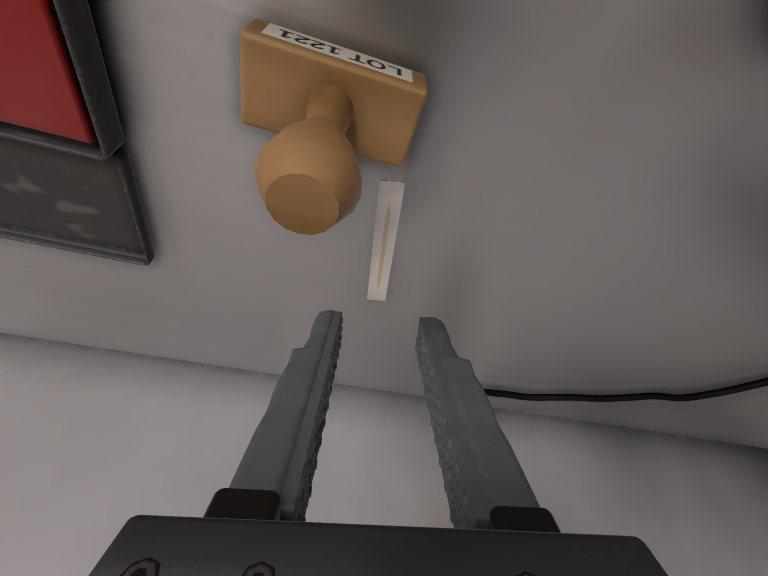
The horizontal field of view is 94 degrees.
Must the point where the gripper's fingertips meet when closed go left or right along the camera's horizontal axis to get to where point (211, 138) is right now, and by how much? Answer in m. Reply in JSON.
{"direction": "left", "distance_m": 0.073}

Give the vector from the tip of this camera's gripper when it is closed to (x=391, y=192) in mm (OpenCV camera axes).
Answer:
(6, -66, 6)

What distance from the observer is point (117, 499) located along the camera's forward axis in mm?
236

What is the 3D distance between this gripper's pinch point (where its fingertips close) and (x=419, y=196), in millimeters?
68

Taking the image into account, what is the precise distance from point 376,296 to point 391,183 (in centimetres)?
8.3

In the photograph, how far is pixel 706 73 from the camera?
0.13 m

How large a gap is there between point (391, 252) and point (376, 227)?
2.0 cm

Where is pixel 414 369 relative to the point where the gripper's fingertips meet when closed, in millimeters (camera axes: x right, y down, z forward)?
(28, 50, 137)

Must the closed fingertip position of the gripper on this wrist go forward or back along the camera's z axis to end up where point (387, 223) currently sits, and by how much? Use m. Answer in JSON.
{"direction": "forward", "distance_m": 0.019}

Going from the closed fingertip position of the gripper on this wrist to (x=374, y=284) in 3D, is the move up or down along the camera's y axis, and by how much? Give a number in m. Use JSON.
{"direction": "up", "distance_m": 0.022}

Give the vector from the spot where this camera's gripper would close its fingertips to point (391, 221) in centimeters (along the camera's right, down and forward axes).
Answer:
(0.6, -5.4, 1.8)

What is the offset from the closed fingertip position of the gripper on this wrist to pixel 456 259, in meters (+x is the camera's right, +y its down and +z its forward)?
(0.044, -0.036, 0.040)

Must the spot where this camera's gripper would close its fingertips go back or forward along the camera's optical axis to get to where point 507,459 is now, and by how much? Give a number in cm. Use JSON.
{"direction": "back", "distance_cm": 8.3}

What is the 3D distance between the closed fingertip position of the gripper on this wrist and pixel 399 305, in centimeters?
7.4

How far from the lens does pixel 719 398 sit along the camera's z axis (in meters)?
0.33

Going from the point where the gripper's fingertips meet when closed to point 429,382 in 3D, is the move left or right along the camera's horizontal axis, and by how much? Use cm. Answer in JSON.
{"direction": "right", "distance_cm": 1.8}

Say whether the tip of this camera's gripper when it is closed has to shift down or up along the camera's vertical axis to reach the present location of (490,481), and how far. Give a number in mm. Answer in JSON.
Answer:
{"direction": "down", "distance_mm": 22}

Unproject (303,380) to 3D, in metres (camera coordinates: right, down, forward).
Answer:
(-0.024, 0.028, 0.108)

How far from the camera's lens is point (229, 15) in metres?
0.12
